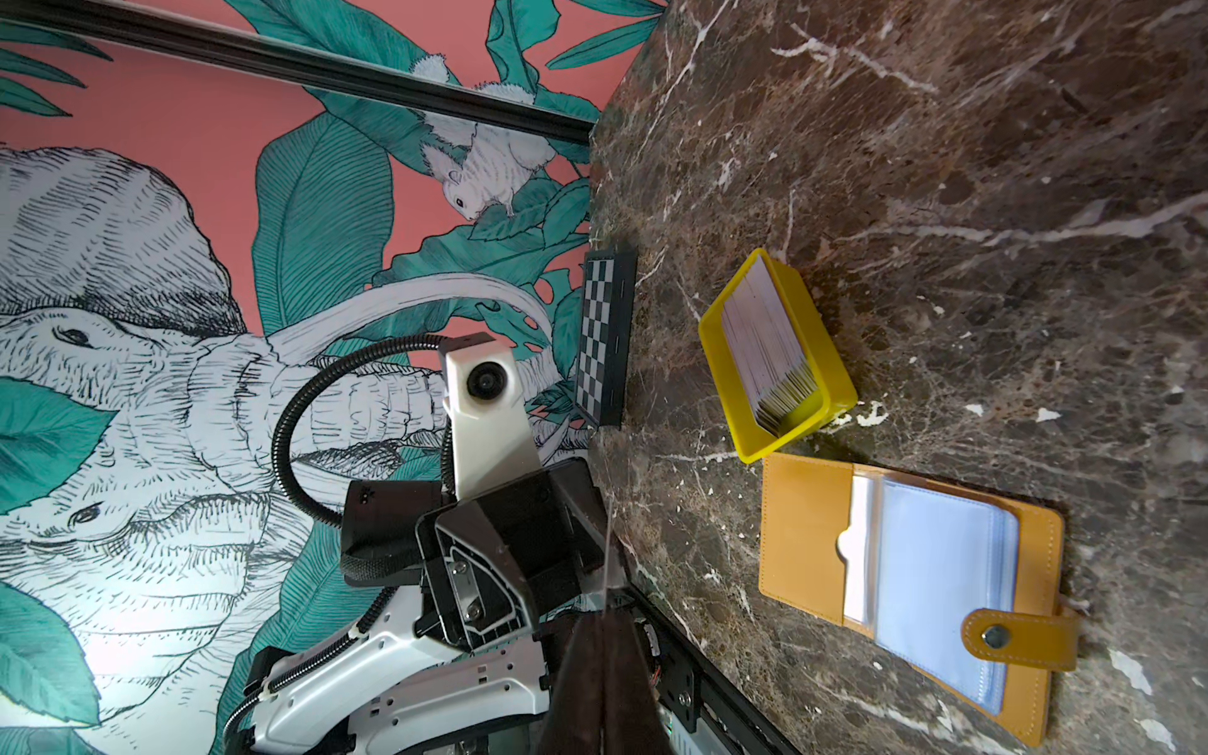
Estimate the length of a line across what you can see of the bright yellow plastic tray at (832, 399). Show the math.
True size ≈ 9.4 cm
Opposite edges: (713, 376), (822, 323)
Size in pixels = √((822 - 713)² + (376 - 323)²) = 121 px
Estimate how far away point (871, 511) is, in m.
0.273
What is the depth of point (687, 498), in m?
0.480
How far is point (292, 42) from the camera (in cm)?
62.9
